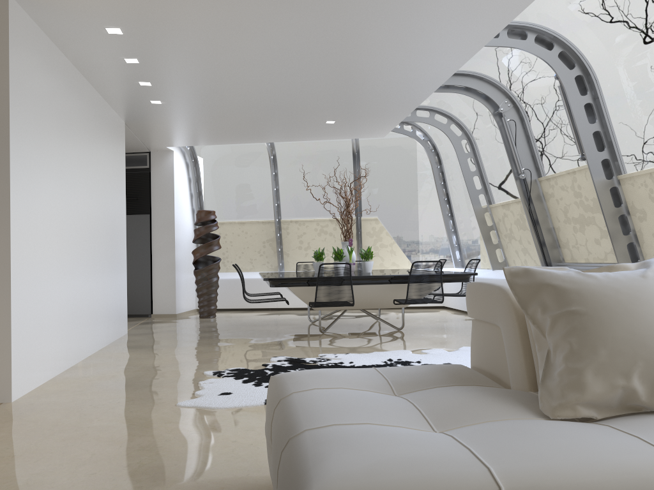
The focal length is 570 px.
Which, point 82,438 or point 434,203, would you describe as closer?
point 82,438

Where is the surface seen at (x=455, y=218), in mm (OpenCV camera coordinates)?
(2374, -489, 10449)

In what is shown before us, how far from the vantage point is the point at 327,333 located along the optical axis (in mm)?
7279

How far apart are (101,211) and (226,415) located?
3.82 meters

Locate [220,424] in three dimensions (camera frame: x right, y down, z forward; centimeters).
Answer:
(-62, 105, 332)

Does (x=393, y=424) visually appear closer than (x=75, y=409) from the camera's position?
Yes

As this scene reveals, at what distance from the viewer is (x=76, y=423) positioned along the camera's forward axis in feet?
11.1

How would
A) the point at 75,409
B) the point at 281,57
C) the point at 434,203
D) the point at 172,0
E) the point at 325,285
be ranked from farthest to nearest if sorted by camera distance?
the point at 434,203 > the point at 325,285 > the point at 281,57 > the point at 172,0 > the point at 75,409

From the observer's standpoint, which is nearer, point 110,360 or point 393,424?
point 393,424

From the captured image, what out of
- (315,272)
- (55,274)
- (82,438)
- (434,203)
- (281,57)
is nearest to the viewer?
(82,438)

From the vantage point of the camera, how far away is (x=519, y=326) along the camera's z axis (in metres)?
2.10

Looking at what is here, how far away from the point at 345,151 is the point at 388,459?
934 cm

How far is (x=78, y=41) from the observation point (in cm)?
493

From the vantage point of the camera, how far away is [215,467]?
2626 millimetres

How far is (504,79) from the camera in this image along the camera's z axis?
22.8 feet

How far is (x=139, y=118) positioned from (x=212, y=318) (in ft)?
11.5

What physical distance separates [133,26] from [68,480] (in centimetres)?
358

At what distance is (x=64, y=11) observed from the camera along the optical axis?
4.34 m

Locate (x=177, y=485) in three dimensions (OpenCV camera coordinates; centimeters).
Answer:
(-64, 103, 243)

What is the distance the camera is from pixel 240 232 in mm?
10979

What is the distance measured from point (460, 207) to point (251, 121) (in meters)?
4.19

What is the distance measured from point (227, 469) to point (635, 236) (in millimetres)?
4916

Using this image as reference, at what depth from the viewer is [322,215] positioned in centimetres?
1081
